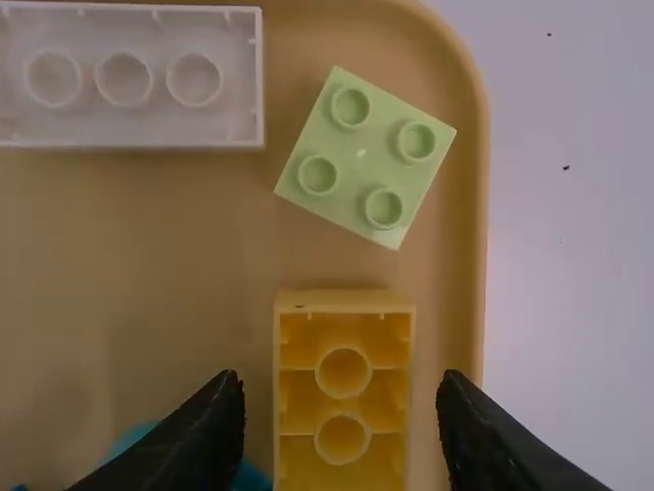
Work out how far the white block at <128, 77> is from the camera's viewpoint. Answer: Approximately 0.093 metres
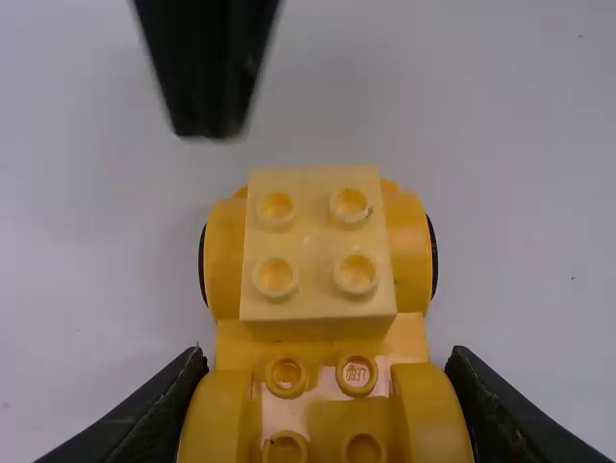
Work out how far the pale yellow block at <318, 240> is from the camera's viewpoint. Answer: Approximately 0.082 metres
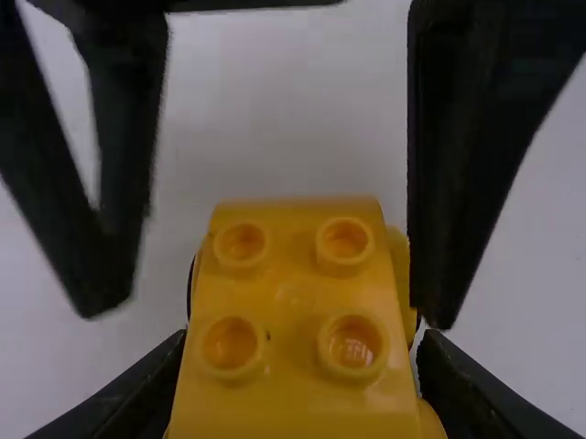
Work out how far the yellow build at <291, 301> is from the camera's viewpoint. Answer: Approximately 0.059 metres
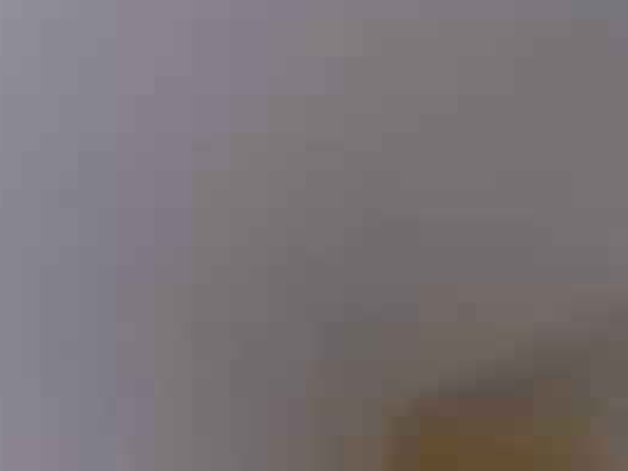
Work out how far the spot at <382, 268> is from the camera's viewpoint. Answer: Approximately 0.090 metres
